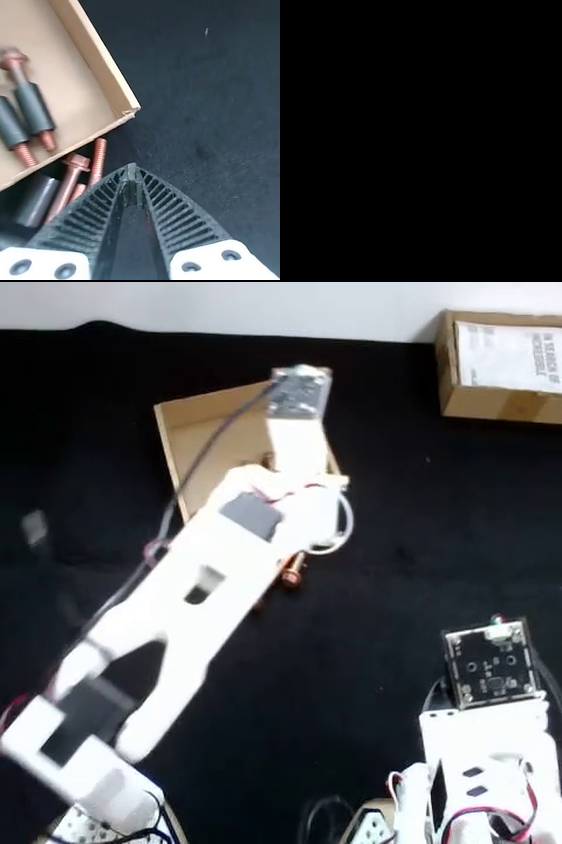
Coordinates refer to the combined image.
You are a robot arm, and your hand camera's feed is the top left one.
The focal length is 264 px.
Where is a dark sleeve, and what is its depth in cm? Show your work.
Location: (35, 201)
Edge pixels: (25, 195), (49, 207)
Apparent size = √((49 − 25)² + (207 − 195)²) = 27 px
Real size ≈ 1.5 cm
Distance = focal length × real size ÷ apparent size = 264 × 1.5 ÷ 27 = 14.7 cm
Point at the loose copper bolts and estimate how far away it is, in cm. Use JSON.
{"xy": [78, 172], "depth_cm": 17.0}
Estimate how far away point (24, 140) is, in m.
0.160
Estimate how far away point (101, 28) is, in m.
0.192
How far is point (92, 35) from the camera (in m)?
0.144
